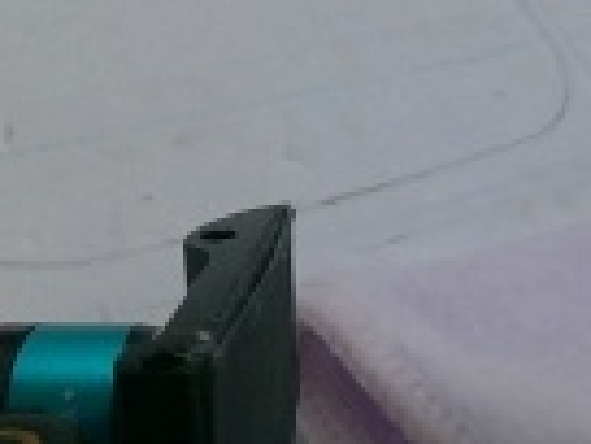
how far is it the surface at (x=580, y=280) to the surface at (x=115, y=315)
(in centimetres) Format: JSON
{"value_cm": 8.5}

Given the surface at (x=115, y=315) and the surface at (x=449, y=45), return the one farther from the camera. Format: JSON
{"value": "surface at (x=449, y=45)"}

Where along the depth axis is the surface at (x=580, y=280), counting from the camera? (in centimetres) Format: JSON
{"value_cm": 17.4}

